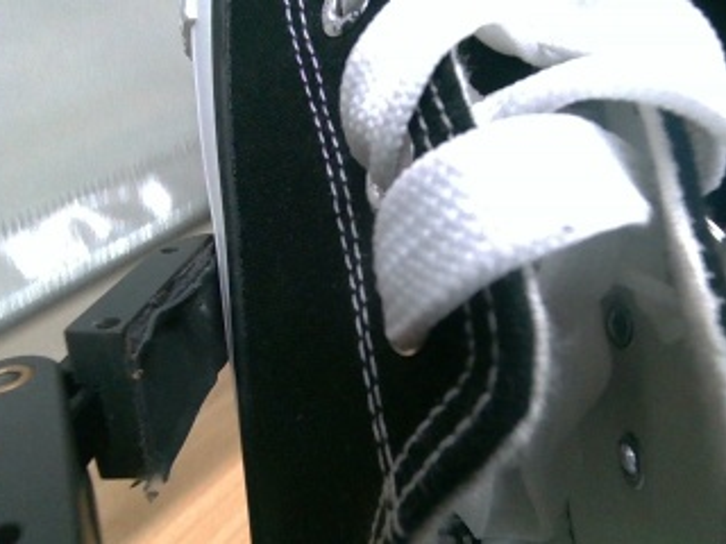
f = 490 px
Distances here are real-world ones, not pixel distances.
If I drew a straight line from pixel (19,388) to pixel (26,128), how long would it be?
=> 375 mm or so.
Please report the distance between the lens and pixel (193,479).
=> Its depth is about 290 mm.
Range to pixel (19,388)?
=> Pixel (19,388) sits about 67 mm away.
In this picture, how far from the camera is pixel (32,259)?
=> 342 mm from the camera.
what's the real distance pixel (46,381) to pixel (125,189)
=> roughly 345 mm
